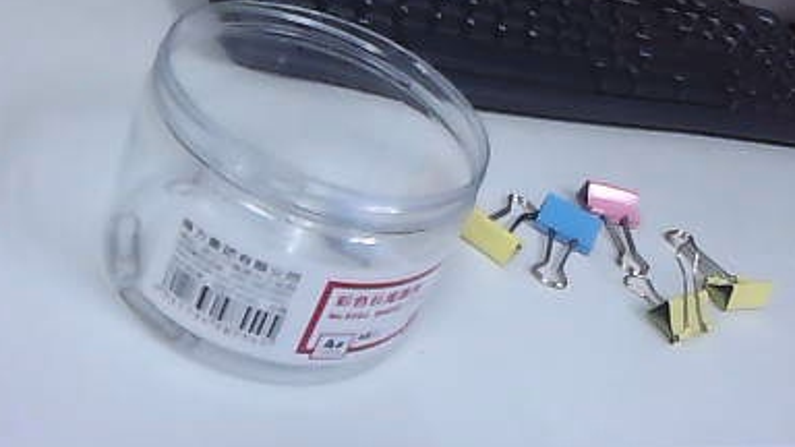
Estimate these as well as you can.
grip width for the box at (292, 193) (millimetres) ... 89
the yellow clips at (684, 311) vs the box at (292, 193) closest ... box
